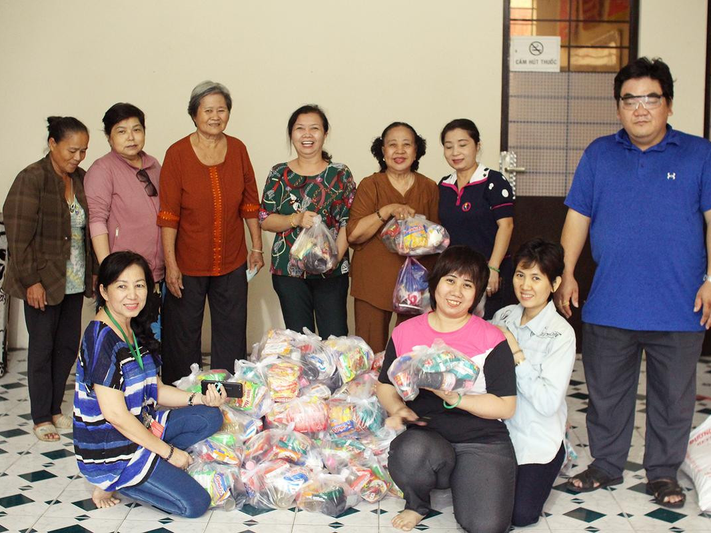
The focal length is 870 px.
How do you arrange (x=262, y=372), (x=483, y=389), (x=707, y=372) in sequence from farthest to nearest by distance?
(x=707, y=372) > (x=262, y=372) > (x=483, y=389)

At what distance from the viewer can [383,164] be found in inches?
150

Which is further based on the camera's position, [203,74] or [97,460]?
[203,74]

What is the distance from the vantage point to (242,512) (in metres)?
2.98

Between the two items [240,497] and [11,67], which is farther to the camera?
[11,67]

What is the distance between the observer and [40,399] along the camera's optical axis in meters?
3.72

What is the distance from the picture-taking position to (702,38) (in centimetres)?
513

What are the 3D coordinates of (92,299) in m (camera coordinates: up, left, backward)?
(-0.20, 1.57, -5.20)

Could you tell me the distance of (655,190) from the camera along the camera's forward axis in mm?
2996

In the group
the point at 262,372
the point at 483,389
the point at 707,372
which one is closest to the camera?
the point at 483,389

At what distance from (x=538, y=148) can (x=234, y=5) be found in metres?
1.99

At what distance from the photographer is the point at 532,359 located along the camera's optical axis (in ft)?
9.60

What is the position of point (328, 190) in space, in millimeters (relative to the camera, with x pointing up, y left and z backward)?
(333, 117, -3818)

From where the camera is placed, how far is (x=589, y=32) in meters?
5.16

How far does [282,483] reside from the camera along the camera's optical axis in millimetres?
3010

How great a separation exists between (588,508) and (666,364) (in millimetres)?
581

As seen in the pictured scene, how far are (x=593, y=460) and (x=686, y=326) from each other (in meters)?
0.75

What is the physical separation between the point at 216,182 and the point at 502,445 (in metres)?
1.75

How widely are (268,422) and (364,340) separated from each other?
0.68 metres

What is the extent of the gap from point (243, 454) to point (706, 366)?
10.5ft

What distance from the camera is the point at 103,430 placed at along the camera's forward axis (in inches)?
113

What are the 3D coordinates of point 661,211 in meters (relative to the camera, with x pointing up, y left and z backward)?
(0.19, -1.06, -2.99)
